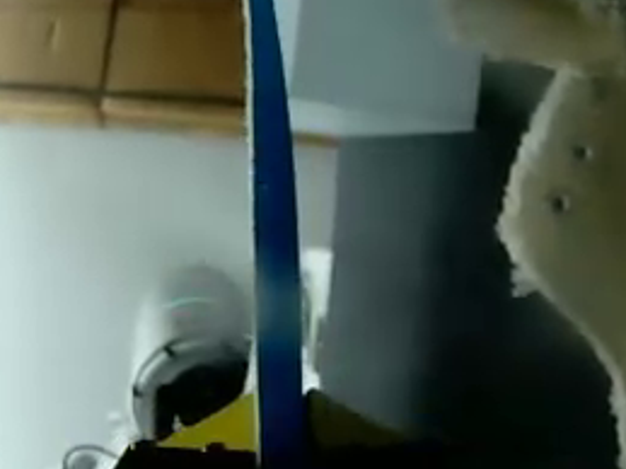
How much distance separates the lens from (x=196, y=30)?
140.7cm

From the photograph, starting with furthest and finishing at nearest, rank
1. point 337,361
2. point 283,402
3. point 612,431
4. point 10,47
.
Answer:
point 10,47 > point 337,361 > point 612,431 > point 283,402

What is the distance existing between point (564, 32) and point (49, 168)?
5.244 ft

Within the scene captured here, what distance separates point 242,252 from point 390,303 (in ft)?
3.560

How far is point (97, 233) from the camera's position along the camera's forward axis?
1465mm

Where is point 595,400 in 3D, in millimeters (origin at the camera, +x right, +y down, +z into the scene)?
(140, 82, 216)

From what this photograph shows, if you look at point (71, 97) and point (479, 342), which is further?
point (71, 97)

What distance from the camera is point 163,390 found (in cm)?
25.7

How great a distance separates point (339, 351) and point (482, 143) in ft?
1.295

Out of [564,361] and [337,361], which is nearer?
[564,361]

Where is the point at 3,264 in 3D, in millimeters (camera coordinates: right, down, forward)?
(-968, 103, 1402)

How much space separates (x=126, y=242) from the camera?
1483 mm

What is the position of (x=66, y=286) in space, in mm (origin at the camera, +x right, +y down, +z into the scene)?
(-754, 165, 1444)

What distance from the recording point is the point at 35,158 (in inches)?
56.09

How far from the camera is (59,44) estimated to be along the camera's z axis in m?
1.340

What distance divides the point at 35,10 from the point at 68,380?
117.3cm

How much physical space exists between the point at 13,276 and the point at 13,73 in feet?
2.077

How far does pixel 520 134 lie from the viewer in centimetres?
30.3

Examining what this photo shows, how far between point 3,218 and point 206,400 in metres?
1.484

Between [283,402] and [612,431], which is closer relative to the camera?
[283,402]

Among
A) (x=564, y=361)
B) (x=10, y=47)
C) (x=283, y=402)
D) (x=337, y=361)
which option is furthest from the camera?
(x=10, y=47)

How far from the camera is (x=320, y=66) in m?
0.328

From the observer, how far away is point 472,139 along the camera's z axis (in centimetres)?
36.6
